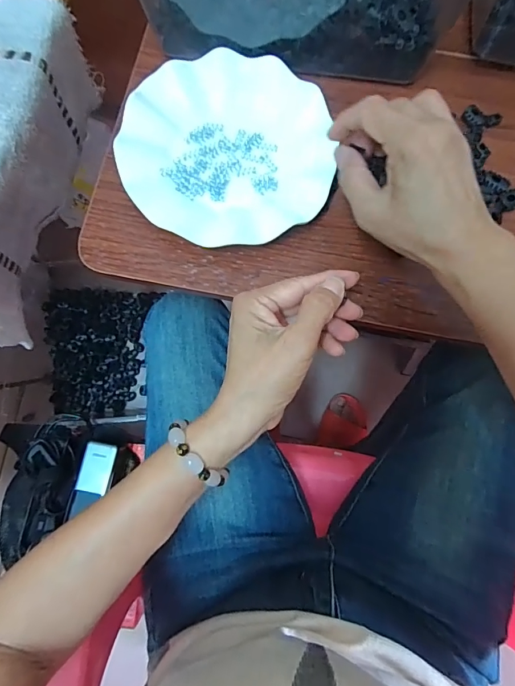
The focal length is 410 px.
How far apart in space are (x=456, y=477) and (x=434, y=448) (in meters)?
0.035

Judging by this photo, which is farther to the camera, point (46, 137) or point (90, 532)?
point (46, 137)

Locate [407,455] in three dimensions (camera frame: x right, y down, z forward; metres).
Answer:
(0.168, 0.125, 0.464)

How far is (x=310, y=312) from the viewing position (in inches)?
10.27

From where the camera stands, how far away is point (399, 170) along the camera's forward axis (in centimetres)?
24.9

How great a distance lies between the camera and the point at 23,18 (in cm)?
41.6

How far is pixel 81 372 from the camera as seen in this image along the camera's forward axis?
811mm

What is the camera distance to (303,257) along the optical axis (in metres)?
0.351

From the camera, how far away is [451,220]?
25.4cm

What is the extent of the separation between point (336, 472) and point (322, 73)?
0.453m

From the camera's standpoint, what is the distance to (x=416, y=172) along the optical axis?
9.68 inches

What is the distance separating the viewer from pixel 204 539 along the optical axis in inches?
16.41

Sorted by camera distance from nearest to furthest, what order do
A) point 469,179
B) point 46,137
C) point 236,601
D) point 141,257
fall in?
1. point 469,179
2. point 141,257
3. point 236,601
4. point 46,137

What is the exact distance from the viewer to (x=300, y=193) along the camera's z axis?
346 millimetres

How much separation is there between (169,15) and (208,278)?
0.236m

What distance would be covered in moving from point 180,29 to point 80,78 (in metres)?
0.215

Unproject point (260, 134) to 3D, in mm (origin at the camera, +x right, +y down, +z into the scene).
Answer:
(3, -190, 363)

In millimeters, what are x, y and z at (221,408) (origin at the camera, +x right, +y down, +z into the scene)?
(-24, 42, 270)

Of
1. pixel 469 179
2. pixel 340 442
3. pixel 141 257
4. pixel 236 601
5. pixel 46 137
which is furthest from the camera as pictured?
pixel 340 442

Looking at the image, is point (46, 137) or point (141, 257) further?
point (46, 137)

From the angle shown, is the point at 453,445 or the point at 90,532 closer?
the point at 90,532

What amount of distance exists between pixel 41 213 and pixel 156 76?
236 millimetres

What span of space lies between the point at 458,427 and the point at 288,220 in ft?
0.976
